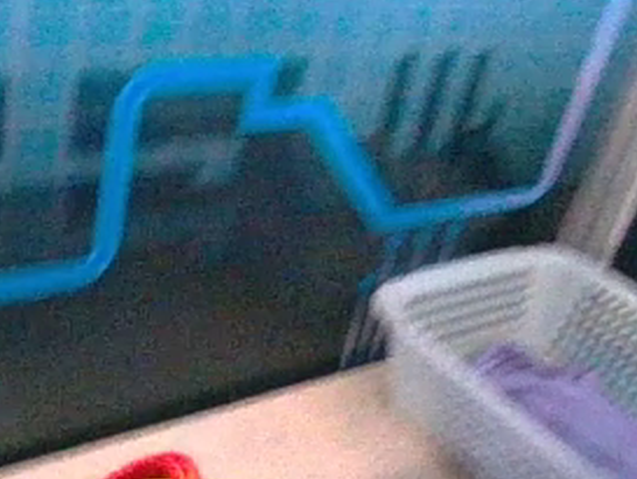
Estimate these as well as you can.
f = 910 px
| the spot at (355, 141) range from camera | 69.6 centimeters. |
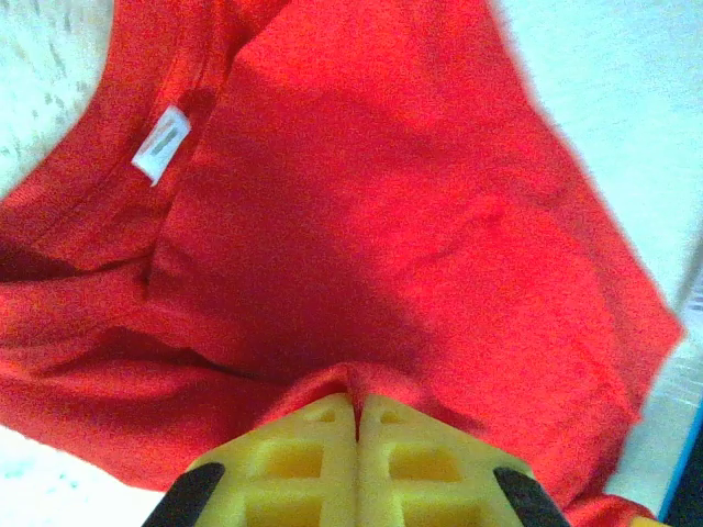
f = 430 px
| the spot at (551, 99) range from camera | 29.8 centimeters. |
